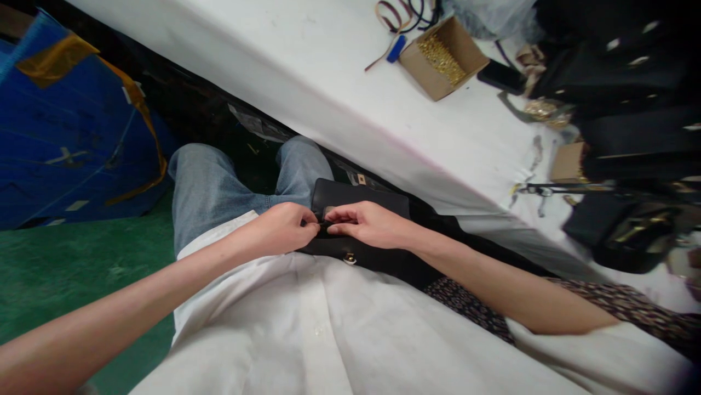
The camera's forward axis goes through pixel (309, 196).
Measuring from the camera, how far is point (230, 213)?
383 millimetres

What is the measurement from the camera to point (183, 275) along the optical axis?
0.156 m

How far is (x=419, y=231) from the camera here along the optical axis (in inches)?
8.93

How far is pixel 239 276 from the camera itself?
285 millimetres

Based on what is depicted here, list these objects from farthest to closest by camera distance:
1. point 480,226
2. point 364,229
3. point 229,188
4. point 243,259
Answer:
1. point 480,226
2. point 229,188
3. point 364,229
4. point 243,259

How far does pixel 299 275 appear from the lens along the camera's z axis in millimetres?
266

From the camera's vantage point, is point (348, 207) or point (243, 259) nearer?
point (243, 259)

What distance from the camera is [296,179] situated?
0.416m

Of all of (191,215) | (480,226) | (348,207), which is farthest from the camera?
(480,226)

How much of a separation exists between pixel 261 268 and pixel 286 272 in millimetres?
46

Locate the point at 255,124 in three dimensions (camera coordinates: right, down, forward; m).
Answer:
(-0.294, -0.522, 0.926)

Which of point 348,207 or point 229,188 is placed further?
point 229,188

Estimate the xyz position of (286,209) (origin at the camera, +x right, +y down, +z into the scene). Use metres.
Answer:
(-0.032, 0.022, 0.229)

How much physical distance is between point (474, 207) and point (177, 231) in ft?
2.438

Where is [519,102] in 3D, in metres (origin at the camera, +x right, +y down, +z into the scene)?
(0.538, -0.319, 0.432)

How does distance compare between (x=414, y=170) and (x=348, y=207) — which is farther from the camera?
(x=414, y=170)

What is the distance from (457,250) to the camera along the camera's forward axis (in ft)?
0.705

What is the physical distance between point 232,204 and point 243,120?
786mm

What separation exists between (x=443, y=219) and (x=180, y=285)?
150.0 cm

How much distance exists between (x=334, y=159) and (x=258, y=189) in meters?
0.525

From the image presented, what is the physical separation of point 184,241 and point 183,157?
0.254 metres

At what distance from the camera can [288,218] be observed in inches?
8.55

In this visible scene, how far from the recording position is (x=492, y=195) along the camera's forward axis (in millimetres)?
416
